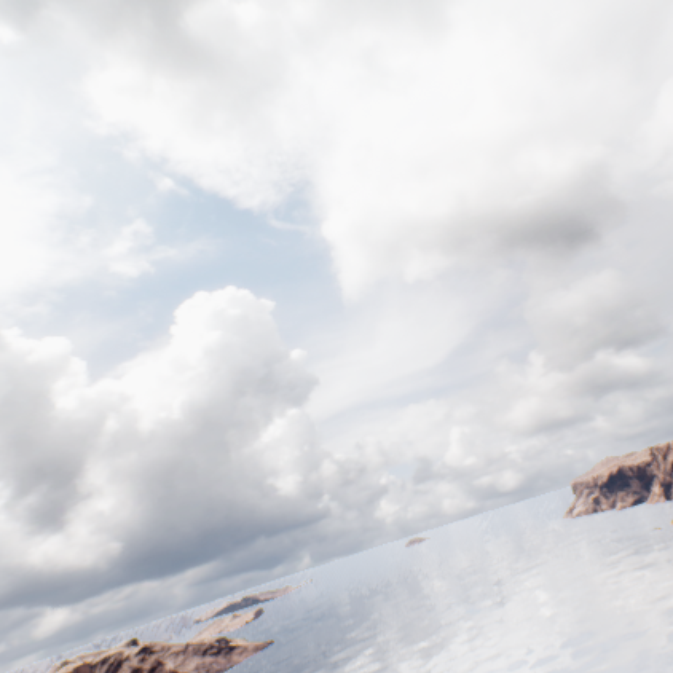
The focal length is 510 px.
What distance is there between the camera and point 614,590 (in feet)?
259

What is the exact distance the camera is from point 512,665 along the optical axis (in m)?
63.4

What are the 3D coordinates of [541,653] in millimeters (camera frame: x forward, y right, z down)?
(64193, 25022, 36815)

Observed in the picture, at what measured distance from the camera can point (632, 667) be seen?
5115cm

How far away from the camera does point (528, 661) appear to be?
6310 centimetres

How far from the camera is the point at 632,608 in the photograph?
68.1 metres

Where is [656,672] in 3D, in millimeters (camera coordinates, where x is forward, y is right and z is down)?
(48388, 29531, 29955)

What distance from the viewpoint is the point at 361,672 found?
8424cm

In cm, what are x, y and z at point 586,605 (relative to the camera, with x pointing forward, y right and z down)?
(7692, 3699, 3818)

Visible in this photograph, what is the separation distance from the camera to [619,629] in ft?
205

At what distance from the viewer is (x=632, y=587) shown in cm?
7742

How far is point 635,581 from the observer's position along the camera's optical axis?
8006 cm
